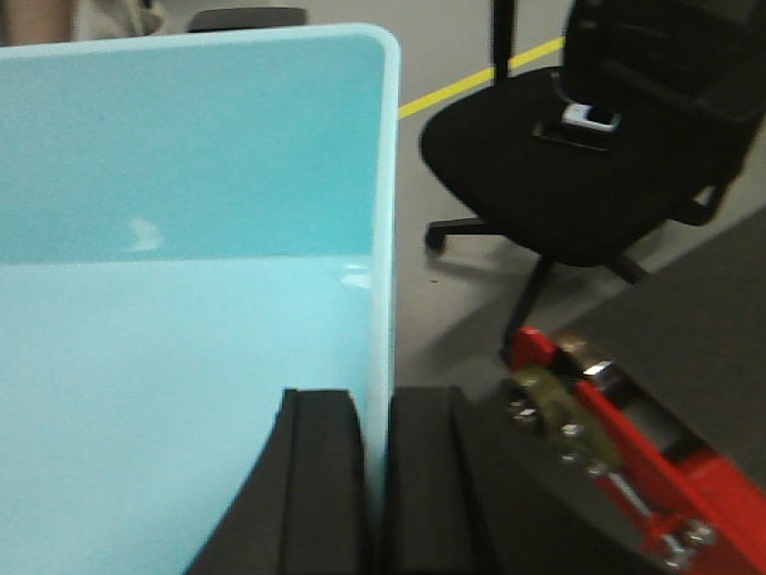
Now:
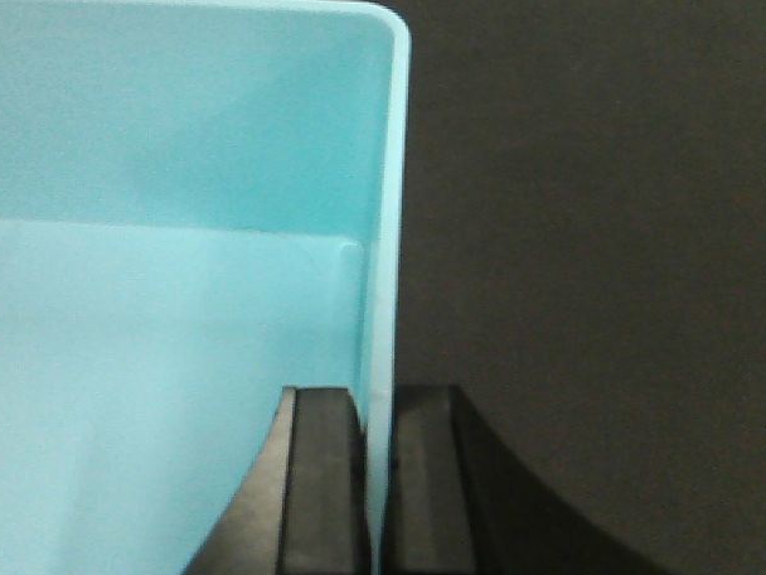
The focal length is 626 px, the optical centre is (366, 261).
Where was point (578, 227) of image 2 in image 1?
[629, 331]
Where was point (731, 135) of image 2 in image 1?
out of view
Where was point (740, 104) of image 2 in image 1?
out of view
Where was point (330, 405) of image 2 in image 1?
on the gripper
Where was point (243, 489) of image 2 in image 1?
on the gripper
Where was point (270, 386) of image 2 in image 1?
hidden
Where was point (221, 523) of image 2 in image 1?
on the gripper
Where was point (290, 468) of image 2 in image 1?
on the gripper
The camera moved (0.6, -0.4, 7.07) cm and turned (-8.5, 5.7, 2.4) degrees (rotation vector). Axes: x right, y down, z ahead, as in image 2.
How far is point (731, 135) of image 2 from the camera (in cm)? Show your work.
In image 1: out of view, so can't triangulate
Depth by eye ≈ 49.9 cm
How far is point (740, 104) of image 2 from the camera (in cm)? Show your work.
In image 1: out of view, so can't triangulate
Depth by eye ≈ 51.8 cm
